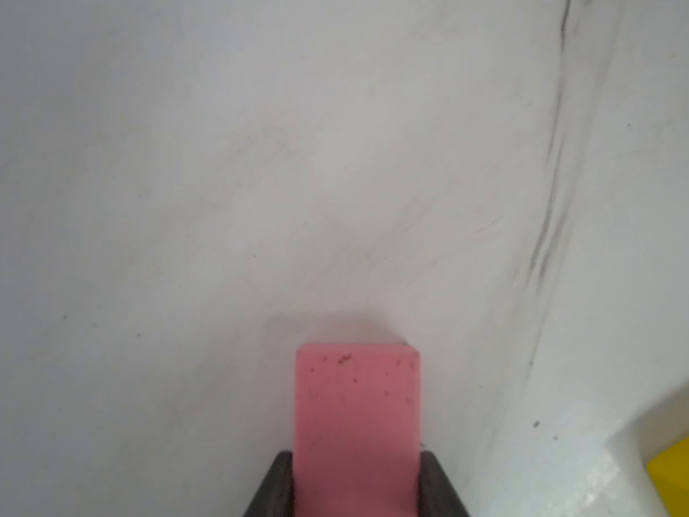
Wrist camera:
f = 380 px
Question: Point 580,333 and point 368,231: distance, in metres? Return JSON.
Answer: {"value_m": 0.062}

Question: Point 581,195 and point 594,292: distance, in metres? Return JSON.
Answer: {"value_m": 0.025}

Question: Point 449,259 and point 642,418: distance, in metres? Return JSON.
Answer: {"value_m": 0.063}

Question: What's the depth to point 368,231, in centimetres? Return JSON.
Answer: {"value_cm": 10.2}

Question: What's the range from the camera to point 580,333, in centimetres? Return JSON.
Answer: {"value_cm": 9.8}

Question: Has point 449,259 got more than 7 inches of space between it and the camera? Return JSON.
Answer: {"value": false}

